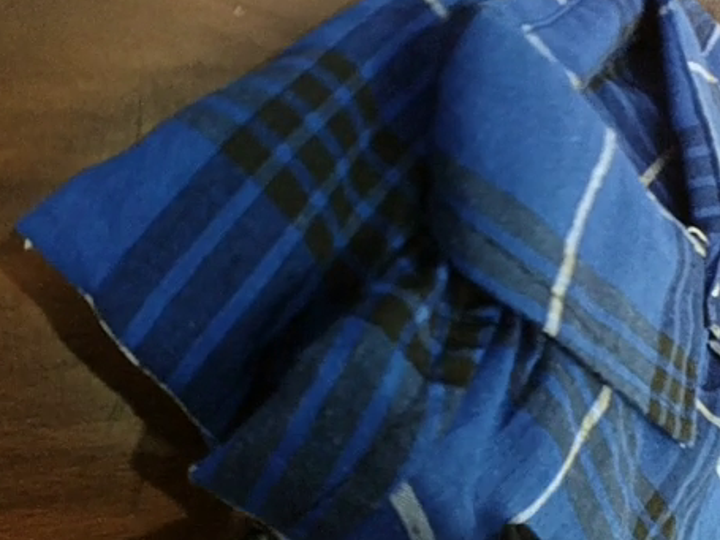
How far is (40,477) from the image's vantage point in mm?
82

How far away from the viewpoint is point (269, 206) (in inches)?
3.54

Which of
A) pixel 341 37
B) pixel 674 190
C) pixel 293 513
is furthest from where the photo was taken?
pixel 674 190

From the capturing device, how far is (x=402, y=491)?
7.6 centimetres

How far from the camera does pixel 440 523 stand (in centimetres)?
7.6

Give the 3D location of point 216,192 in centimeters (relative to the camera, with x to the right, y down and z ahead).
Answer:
(-2.4, -1.3, 8.5)

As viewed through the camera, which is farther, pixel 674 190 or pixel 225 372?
pixel 674 190

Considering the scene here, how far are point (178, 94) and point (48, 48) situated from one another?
0.100 ft

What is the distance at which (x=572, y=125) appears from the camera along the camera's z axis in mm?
99

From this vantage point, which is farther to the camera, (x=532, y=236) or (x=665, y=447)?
(x=665, y=447)

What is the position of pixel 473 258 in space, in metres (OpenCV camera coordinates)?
(0.020, -0.002, 0.092)

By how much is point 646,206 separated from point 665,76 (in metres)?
0.075

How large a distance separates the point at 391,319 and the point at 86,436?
0.204 feet

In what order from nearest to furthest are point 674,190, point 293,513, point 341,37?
1. point 293,513
2. point 341,37
3. point 674,190

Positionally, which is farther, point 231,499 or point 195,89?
point 195,89

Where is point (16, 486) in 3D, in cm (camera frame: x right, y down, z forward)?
(-6.4, 4.0, 7.9)

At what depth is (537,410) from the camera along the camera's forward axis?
0.090m

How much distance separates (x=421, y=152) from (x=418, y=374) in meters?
0.048

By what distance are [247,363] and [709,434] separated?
0.137 metres

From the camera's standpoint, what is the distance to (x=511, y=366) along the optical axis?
9.2 cm

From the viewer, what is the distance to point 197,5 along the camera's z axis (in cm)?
11.0

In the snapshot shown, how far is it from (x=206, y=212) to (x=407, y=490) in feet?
0.177

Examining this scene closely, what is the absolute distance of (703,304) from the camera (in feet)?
0.458
